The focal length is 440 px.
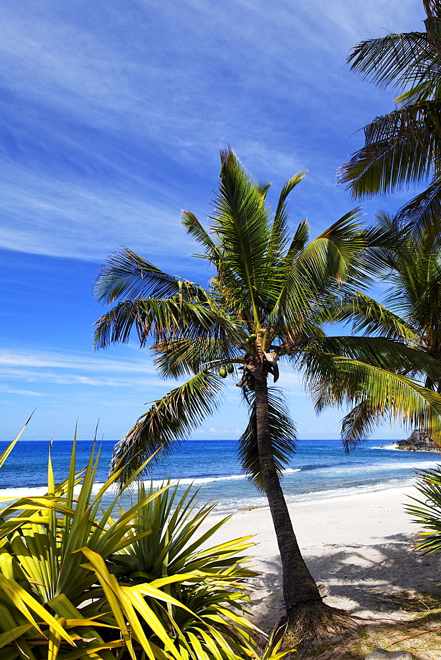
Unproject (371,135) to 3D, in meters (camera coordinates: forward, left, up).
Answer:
(6.38, -2.17, 2.80)

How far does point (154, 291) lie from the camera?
615 cm

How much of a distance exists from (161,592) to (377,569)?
7.71 meters

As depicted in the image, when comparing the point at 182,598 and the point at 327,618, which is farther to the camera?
the point at 327,618

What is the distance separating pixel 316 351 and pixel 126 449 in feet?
9.98

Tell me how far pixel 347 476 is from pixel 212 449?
45.4 m

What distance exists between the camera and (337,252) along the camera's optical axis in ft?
17.2

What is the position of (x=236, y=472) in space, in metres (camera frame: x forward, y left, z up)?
(39.78, -1.45, -12.84)

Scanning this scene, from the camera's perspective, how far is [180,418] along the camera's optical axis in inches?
260

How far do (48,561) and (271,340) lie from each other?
4748mm

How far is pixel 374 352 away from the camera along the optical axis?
6055 mm

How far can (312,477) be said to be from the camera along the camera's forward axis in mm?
33094

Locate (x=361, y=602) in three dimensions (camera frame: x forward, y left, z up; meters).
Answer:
(6.45, -2.05, -3.98)

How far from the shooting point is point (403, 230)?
7.04 m

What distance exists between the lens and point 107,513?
239 centimetres

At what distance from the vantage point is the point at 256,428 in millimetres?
6969

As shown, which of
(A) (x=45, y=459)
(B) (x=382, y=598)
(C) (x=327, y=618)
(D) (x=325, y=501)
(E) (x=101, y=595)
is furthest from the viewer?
(A) (x=45, y=459)

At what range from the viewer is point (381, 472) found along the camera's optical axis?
36.0 metres

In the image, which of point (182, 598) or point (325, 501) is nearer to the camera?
point (182, 598)

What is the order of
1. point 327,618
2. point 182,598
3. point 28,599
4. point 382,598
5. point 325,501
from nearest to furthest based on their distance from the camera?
point 28,599, point 182,598, point 327,618, point 382,598, point 325,501

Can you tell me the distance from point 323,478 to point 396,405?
29.5m

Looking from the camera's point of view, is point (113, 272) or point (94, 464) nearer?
point (94, 464)

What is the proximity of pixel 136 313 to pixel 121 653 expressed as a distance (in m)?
4.11
